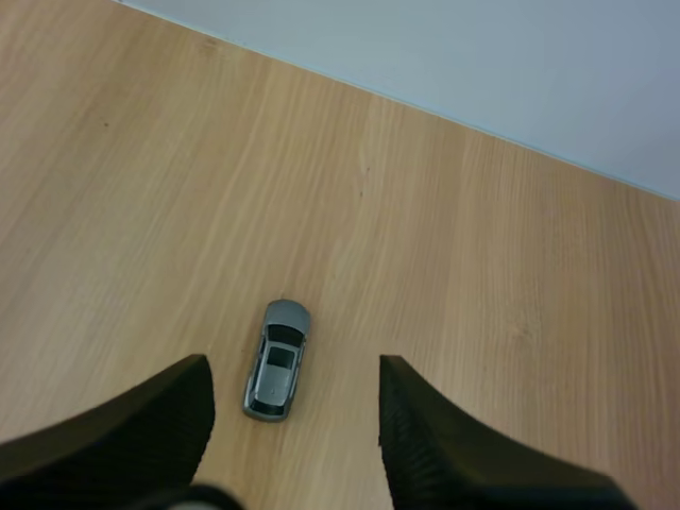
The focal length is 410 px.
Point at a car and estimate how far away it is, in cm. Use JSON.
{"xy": [272, 377], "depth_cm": 21.6}
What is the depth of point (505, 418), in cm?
26.2
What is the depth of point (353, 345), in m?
0.255
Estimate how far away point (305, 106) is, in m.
0.312
